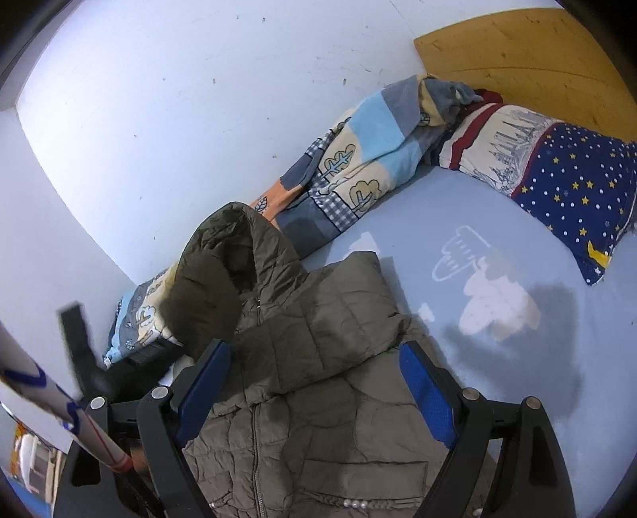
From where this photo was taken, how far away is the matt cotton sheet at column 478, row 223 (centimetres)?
roughly 37.5 centimetres
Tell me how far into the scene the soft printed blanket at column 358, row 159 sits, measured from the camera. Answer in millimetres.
roughly 561 millimetres
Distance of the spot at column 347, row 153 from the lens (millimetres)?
roughly 595 millimetres
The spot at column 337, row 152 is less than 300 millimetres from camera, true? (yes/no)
no
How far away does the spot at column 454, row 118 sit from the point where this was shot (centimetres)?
roughly 50.0 centimetres
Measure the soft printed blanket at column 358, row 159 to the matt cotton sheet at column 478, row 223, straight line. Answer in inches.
roughly 13.0 inches
